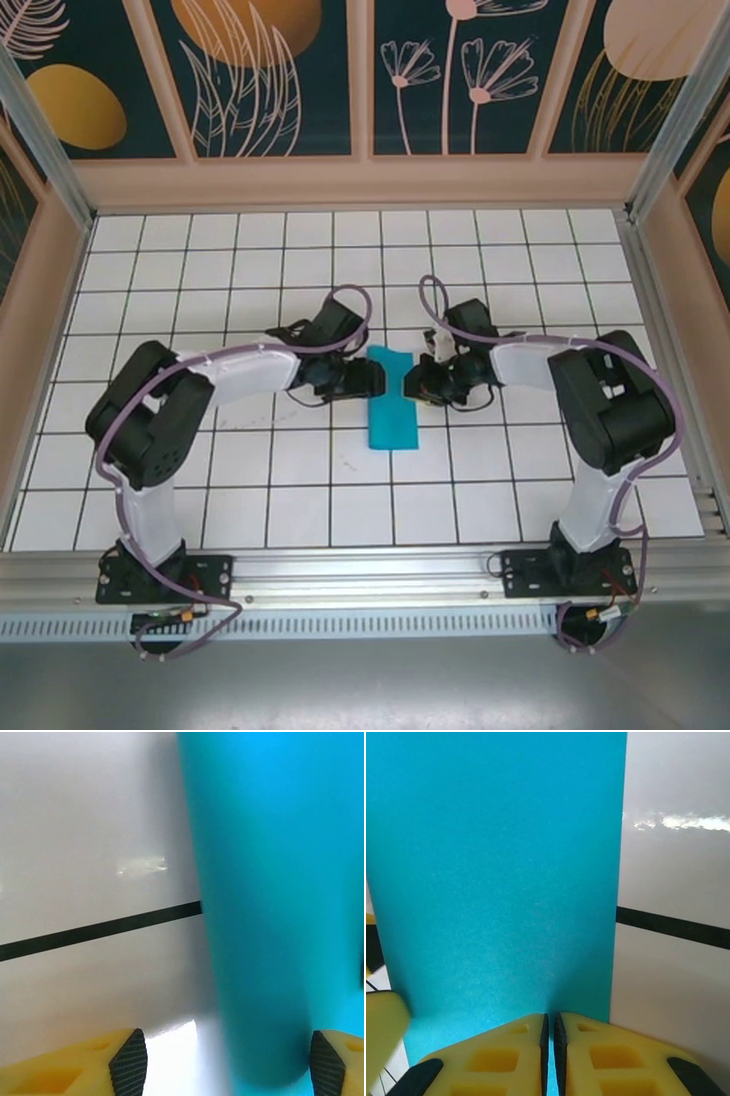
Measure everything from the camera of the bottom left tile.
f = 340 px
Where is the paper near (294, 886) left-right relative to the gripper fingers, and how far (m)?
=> 0.020 m to the right
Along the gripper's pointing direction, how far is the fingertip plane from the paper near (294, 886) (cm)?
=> 3.0 cm
